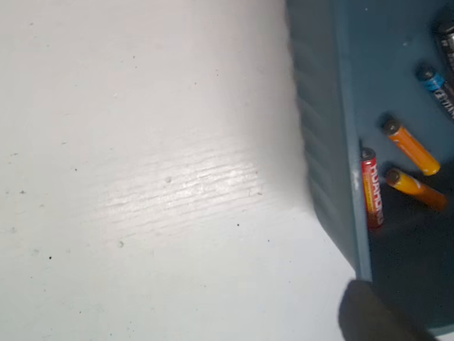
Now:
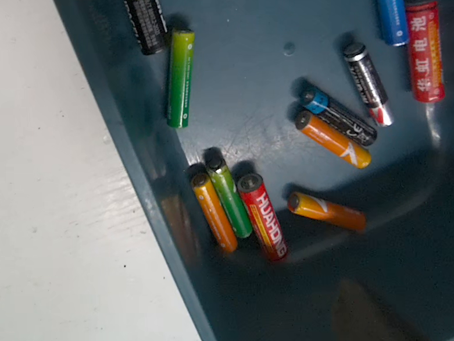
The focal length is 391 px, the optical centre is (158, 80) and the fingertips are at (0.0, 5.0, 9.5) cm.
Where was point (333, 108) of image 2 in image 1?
[443, 89]
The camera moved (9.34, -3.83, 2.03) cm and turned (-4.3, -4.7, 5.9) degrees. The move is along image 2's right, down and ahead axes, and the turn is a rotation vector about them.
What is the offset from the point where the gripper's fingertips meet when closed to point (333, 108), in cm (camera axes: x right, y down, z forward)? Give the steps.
Same point in image 1: (443, 89)
Lens distortion: small
With the camera's turn undone = (443, 89) rotated by (4.3, 4.7, -5.9) degrees = (494, 26)
Shift in x = 494 − 333 = 161 px
Pixels from centre = 494 − 158 = 336 px
Depth = (focal length × move right − pixels from centre × move ahead) / shift = (391 × 9.34 − 336 × 2.03) / 161 = (3651.94 − 682.08) / 161 = 2969.86 / 161 = 18.4 cm
Right of the camera = (x − centre x) × depth / focal length = (333 − 158) × 18.4 / 391 = 8.2 cm
Down from the camera = (y − centre y) × depth / focal length = (108 − 80) × 18.4 / 391 = 1.3 cm
From the fingertips = (right, down, depth) − fingertips = (8.2, 1.3, 18.4) − (0.0, 5.0, 9.5) = (8.2, -3.7, 8.9) cm
Between the fingers? no
